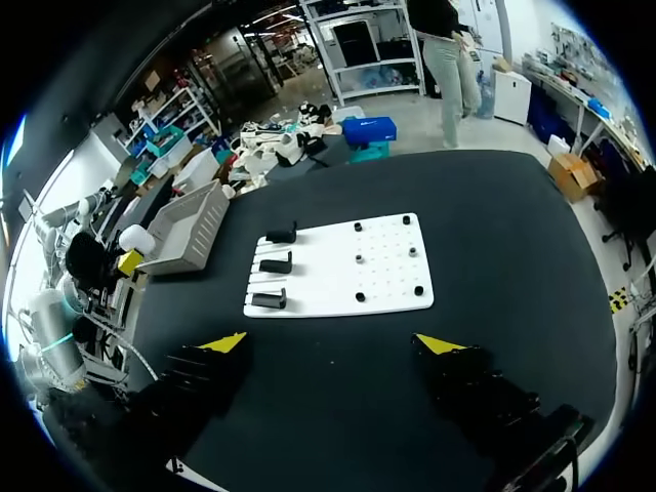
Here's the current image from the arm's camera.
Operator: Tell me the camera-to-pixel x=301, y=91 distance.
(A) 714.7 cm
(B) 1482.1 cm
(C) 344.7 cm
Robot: (C) 344.7 cm
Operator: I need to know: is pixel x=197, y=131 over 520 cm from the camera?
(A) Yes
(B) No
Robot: (B) No
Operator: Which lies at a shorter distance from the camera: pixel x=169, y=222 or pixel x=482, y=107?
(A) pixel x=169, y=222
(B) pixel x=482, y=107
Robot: (A) pixel x=169, y=222
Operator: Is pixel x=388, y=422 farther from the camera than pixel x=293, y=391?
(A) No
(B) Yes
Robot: (A) No
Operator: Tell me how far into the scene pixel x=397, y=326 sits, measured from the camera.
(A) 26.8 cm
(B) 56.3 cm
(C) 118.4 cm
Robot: (A) 26.8 cm
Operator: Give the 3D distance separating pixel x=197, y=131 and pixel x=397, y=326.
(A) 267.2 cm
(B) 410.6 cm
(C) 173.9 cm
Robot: (B) 410.6 cm
